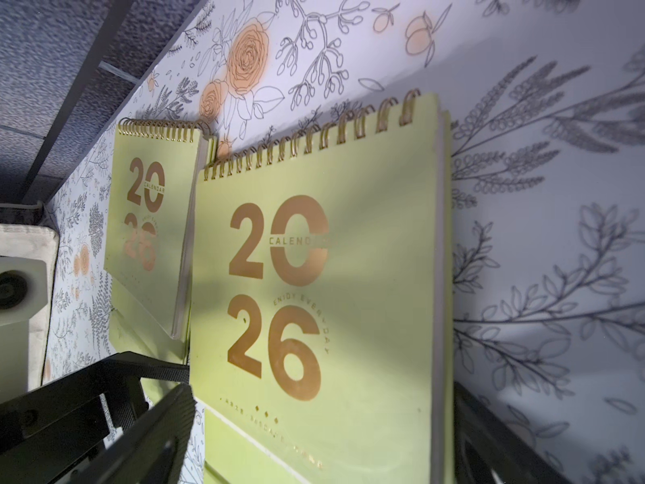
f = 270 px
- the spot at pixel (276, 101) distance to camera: 14.9 cm
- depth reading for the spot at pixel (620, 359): 7.5 cm
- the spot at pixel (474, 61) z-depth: 9.5 cm
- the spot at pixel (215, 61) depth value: 18.4 cm
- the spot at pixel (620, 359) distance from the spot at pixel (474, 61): 9.4 cm
